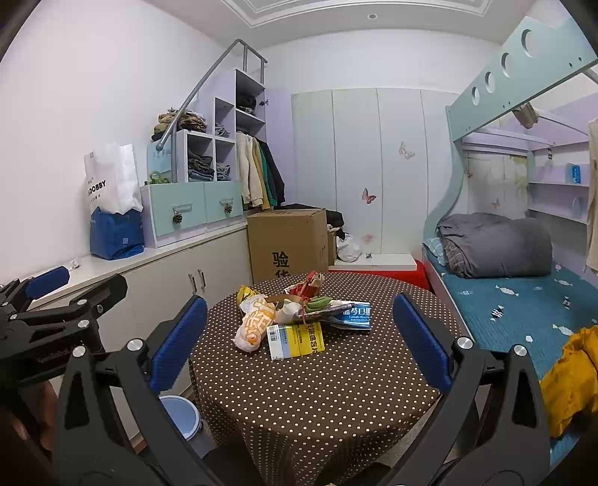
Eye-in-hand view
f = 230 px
camera range to point x=428, y=185 (metres):
1.68
range point x=472, y=249 to point x=276, y=249 (metres):
1.20
point x=289, y=114 depth (metres):
1.85
point x=472, y=249 compared to point x=323, y=122, nearer:
point x=472, y=249
depth order point x=178, y=57 vs point x=129, y=79 - farther:
point x=178, y=57
point x=276, y=249 camera distance (metres):
1.41
Euclidean distance point x=289, y=114 to point x=428, y=185 (metres):
1.33
